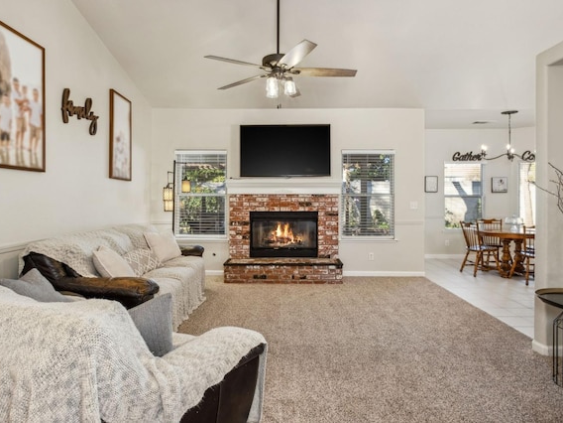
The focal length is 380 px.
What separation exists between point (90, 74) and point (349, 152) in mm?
3869

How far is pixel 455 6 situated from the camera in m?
4.02

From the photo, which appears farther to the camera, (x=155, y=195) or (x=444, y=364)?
(x=155, y=195)

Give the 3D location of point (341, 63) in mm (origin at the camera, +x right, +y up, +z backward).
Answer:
(788, 1948, -4987)

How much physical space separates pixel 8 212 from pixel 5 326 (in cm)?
226

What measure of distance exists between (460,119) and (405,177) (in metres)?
1.91

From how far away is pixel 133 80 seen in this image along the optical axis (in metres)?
5.35

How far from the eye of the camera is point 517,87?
5.47 m

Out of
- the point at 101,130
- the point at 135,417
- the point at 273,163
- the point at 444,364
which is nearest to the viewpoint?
the point at 135,417

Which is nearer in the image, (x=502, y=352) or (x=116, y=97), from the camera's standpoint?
(x=502, y=352)

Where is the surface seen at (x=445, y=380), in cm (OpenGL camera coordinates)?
(111, -114, -257)

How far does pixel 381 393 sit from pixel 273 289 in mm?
2933

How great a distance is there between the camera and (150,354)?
121cm

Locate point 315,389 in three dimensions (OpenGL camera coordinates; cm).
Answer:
(22, -114, -244)

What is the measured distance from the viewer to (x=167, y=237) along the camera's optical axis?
188 inches

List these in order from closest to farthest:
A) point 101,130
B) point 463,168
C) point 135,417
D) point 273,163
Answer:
point 135,417 < point 101,130 < point 273,163 < point 463,168

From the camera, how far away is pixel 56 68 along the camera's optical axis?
356 centimetres

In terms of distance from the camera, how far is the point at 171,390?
1152 millimetres

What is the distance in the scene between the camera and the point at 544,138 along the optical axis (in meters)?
3.06

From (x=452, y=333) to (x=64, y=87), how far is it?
437 centimetres

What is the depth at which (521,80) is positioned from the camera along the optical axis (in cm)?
530

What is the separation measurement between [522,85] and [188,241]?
18.1 ft

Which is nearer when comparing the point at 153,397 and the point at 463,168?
the point at 153,397
